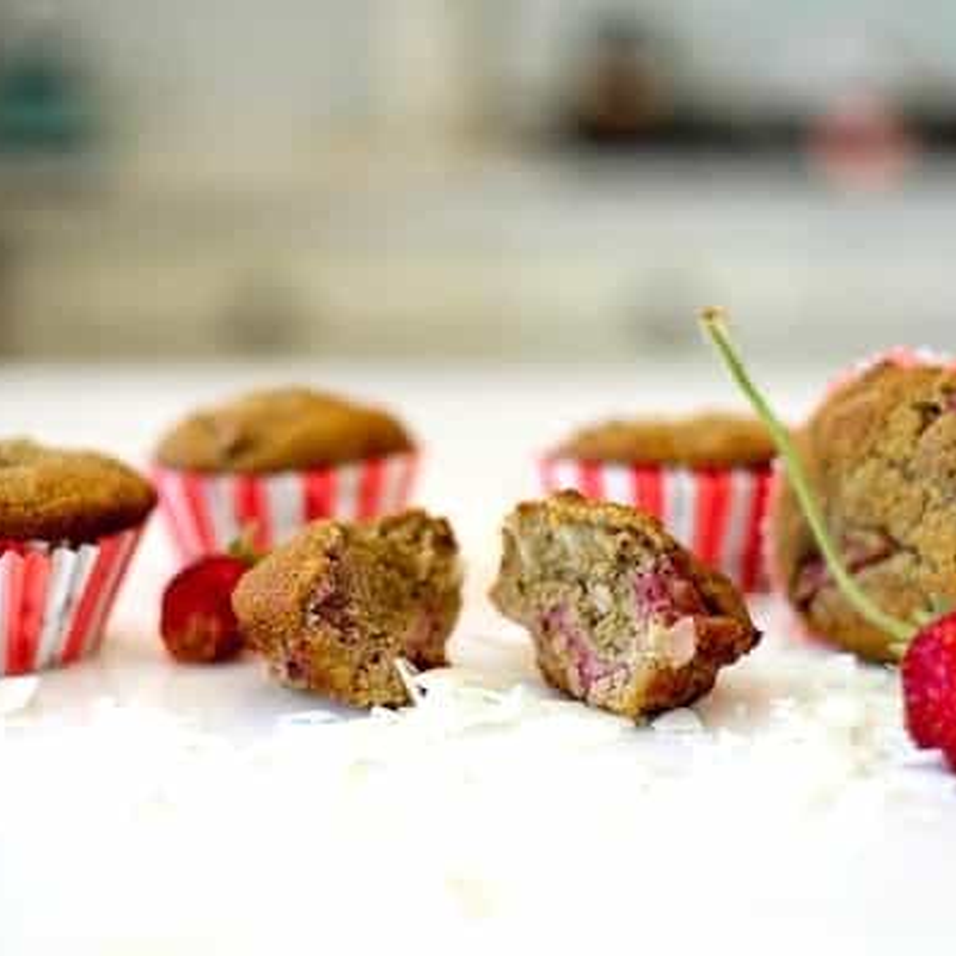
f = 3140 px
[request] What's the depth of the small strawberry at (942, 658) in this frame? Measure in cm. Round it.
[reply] 58 centimeters
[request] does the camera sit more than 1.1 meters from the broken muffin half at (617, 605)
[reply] no
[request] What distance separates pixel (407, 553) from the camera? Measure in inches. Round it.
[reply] 26 inches
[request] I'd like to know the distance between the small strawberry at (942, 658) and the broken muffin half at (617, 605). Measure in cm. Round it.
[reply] 7 centimeters
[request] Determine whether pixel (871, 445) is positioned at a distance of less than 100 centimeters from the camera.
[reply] yes
